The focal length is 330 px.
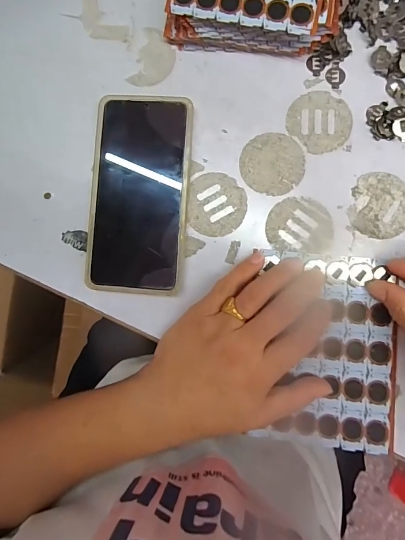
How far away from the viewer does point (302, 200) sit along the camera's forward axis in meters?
0.28

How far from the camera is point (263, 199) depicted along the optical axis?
0.921ft

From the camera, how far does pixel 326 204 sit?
0.28 meters

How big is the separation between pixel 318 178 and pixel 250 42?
0.13m

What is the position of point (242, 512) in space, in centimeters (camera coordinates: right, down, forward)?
(2.5, 15.5, 25.0)

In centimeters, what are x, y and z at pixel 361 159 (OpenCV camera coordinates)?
(13.4, -9.5, 27.3)

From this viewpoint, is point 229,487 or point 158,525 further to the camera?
point 229,487

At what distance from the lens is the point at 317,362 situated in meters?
0.29

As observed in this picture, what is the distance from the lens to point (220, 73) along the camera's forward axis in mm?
273

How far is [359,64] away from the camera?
0.869ft

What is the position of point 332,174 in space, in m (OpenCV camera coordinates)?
(0.110, -0.083, 0.275)

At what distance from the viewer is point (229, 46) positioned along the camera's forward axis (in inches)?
10.31

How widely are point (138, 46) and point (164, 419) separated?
0.31 m

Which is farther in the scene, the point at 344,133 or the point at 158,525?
the point at 344,133

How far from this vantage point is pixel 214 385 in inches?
9.92

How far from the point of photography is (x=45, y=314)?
752 mm

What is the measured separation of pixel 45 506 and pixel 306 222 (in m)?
0.31

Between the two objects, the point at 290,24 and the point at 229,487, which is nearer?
the point at 290,24

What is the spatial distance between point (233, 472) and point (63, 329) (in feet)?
1.65

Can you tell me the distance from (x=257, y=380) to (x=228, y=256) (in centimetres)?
9.6
